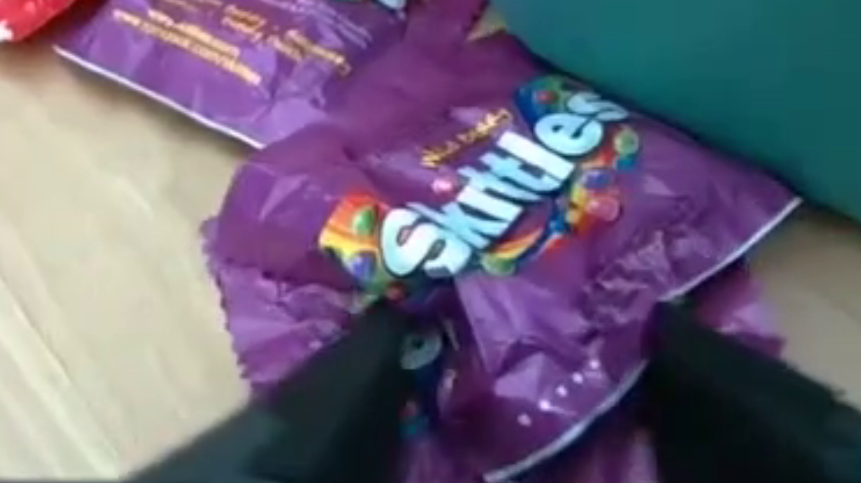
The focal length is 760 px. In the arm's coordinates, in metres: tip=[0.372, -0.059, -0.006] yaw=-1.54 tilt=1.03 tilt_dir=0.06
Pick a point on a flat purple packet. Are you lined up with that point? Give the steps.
Flat purple packet: pixel (500, 217)
Going straight down, the gripper lands at: (531, 326)
Gap right in the image ≈ -0.004 m
Gap up in the image ≈ 0.014 m
Image right, in the arm's axes = (cos(yaw), sin(yaw)) = (cos(-1.54), sin(-1.54)) = (0.031, -1.000)
Image up, in the arm's axes = (-sin(yaw), cos(yaw)) = (1.000, 0.031)
Move = gap right × image right + gap up × image up = -0.004 × (0.031, -1.000) + 0.014 × (1.000, 0.031) = (0.014, 0.004) m
Target = tip + move = (0.372, -0.059) + (0.014, 0.004) = (0.386, -0.055) m
Distance to move = √(0.014² + 0.004²) = 0.015 m
Lined up (within 0.02 m)? 0.015 < 0.02, so yes
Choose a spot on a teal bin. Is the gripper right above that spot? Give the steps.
Teal bin: pixel (825, 77)
Going straight down, the gripper lands at: (531, 326)
Gap right in the image ≈ 0.044 m
Gap up in the image ≈ 0.028 m
Image right, in the arm's axes = (cos(yaw), sin(yaw)) = (cos(-1.54), sin(-1.54)) = (0.031, -1.000)
Image up, in the arm's axes = (-sin(yaw), cos(yaw)) = (1.000, 0.031)
Move = gap right × image right + gap up × image up = 0.044 × (0.031, -1.000) + 0.028 × (1.000, 0.031) = (0.029, -0.043) m
Target = tip + move = (0.372, -0.059) + (0.029, -0.043) = (0.401, -0.102) m
Distance to move = √(0.029² + (-0.043)²) = 0.052 m
Lined up (within 0.02 m)? 0.052 ≥ 0.02, so no
